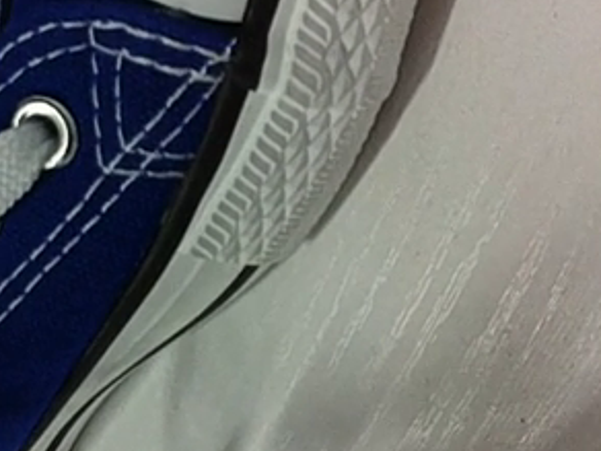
Prompt: At which pixel can you see the shoe, and how far away, in millimetres?
Response: [71, 174], 86 mm

Prompt: How far into the scene is pixel [392, 318], counting from the camera? (Unit: millimetres) A rough figure will do.
Response: Approx. 106 mm.

Prompt: i need the depth for pixel [221, 91]
(Unit: millimetres) A rough figure will do.
Response: Approx. 83 mm.

